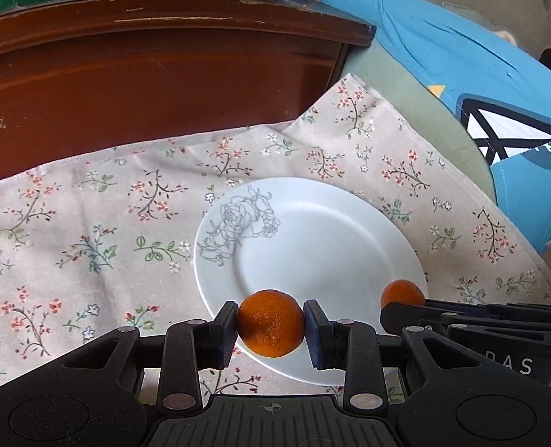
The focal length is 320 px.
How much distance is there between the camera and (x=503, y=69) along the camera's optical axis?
0.215m

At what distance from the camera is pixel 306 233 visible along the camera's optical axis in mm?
292

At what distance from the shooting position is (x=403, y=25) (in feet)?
0.947

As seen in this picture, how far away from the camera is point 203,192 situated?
0.946 feet

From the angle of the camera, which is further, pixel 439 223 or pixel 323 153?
pixel 323 153

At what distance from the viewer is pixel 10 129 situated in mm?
205

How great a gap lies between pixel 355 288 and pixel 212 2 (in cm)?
27.1

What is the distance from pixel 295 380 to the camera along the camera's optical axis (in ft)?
0.651

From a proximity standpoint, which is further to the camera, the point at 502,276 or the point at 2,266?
the point at 502,276

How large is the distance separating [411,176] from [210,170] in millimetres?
214

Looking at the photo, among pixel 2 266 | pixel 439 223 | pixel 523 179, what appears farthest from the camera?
pixel 439 223

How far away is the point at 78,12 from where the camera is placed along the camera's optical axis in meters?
0.163

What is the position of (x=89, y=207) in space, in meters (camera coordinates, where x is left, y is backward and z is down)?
(0.163, -0.247, -0.015)

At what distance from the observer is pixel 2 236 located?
0.201 meters

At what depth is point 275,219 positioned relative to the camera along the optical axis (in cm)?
29.3

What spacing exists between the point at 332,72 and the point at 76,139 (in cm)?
30.4

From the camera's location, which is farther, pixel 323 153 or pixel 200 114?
pixel 323 153

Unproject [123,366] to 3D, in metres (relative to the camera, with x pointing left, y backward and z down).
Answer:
(0.040, -0.071, 0.037)

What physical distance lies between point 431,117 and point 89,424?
357 millimetres

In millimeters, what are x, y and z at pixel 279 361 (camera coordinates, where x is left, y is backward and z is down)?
(-3, -192, 89)

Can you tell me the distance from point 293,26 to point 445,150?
0.651 ft

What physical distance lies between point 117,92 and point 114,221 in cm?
11.8

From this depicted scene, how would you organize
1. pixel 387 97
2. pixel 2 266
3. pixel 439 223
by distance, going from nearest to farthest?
pixel 2 266, pixel 439 223, pixel 387 97
